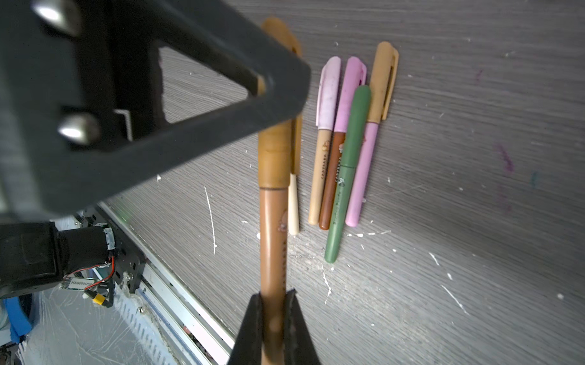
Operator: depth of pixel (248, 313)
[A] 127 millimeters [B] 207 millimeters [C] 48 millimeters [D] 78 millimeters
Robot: D
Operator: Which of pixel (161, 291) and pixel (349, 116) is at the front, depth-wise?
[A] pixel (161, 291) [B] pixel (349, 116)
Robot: B
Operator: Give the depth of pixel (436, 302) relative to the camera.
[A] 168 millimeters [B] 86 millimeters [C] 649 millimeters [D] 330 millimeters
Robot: A
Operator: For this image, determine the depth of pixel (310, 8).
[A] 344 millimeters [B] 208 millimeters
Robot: B
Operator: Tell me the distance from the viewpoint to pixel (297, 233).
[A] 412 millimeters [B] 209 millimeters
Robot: B
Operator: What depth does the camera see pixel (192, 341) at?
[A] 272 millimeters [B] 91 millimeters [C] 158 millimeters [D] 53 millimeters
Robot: A
